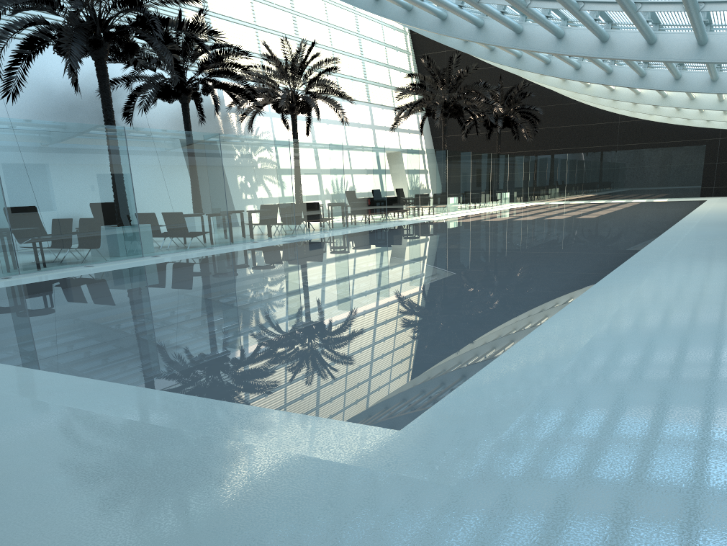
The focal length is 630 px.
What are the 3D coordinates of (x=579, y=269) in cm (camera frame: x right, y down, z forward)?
(324, -5, 957)

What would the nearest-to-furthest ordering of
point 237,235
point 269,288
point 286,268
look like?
point 269,288, point 286,268, point 237,235

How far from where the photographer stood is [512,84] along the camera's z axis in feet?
133

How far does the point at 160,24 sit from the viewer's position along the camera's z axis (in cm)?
1339

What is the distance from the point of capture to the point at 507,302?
707cm

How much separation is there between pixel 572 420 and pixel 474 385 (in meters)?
0.89

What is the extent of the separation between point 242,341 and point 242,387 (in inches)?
56.9

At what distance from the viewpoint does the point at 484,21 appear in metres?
15.8

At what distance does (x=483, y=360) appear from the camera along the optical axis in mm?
4731

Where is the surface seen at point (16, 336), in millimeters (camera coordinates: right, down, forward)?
(-3522, 637, 6372)

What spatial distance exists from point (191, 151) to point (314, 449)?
1323 centimetres

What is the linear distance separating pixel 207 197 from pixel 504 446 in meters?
13.7

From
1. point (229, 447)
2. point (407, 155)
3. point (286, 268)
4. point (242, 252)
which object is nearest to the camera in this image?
point (229, 447)

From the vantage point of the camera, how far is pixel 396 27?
137ft

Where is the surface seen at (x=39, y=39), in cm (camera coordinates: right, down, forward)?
(-689, -487, 1450)

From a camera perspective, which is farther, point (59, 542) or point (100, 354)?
point (100, 354)

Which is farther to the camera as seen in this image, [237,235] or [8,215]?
[237,235]

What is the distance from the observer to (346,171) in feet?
69.6

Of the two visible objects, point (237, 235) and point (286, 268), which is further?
point (237, 235)

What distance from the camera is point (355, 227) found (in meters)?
21.3

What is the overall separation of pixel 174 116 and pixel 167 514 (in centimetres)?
2326

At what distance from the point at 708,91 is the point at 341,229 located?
37.0 feet

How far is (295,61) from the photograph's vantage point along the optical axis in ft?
83.5
